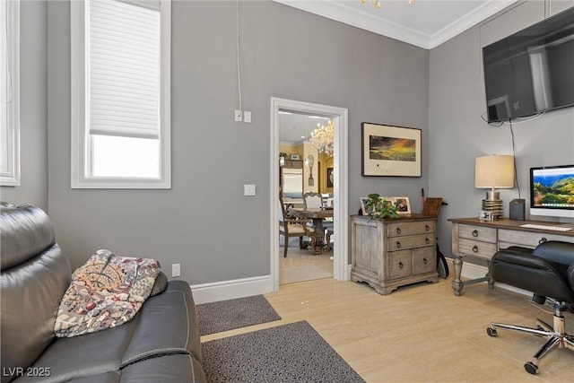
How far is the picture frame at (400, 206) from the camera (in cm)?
359.2
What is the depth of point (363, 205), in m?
3.426
